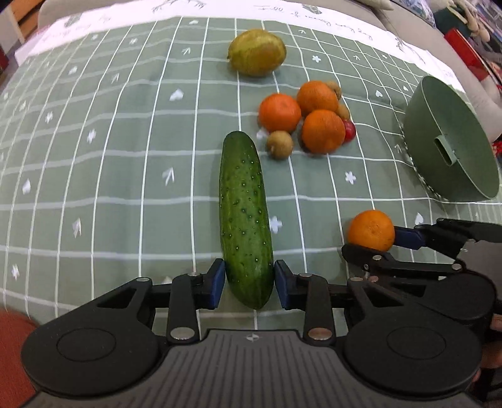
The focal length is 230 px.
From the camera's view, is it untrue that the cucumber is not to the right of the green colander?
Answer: no
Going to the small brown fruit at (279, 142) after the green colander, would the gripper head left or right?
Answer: left
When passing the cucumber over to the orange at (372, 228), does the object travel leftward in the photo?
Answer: no
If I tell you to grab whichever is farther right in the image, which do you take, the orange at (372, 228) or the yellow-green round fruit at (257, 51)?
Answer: the orange
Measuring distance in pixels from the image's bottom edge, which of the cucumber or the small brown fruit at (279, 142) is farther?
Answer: the small brown fruit
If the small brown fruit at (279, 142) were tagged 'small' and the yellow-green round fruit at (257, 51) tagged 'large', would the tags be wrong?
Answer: no
